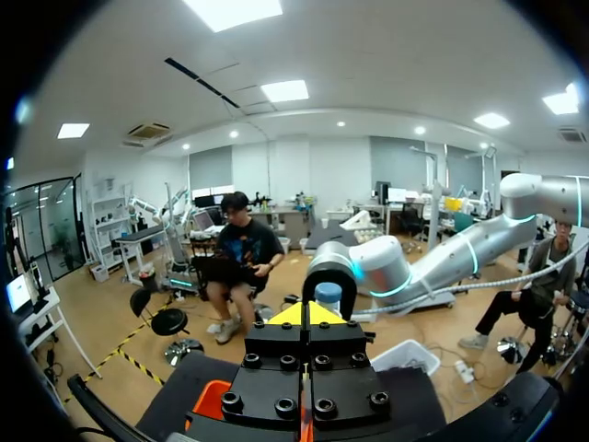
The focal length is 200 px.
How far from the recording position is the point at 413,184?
4.652 metres

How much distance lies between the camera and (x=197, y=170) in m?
5.114

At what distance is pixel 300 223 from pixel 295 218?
122mm

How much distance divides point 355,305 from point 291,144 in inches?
158.88

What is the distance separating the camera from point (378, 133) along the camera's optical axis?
4163 mm

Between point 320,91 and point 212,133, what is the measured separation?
252.6cm

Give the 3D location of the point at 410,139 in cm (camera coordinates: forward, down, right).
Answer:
(437.6, -251.0, 294.0)

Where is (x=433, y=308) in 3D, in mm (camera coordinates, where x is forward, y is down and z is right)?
(1628, 824, 1382)

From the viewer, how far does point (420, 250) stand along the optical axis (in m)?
3.345

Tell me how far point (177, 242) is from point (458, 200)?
5066mm

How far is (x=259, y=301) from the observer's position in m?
2.084

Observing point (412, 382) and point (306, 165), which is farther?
point (306, 165)

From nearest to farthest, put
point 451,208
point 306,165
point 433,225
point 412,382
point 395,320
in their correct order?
point 412,382
point 395,320
point 433,225
point 451,208
point 306,165

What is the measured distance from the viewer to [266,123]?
11.380 ft

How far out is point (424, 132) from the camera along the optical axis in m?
3.559

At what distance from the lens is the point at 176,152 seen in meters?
4.290

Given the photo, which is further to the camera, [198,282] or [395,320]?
[198,282]

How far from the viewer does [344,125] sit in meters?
3.785

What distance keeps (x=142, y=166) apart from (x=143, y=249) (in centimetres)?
205.6

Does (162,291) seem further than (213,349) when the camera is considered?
Yes

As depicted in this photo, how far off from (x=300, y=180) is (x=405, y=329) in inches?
159.44

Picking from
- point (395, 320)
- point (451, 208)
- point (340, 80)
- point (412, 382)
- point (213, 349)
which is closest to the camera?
point (412, 382)

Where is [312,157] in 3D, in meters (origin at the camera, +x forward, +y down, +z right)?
(4.708, -1.840, 0.213)
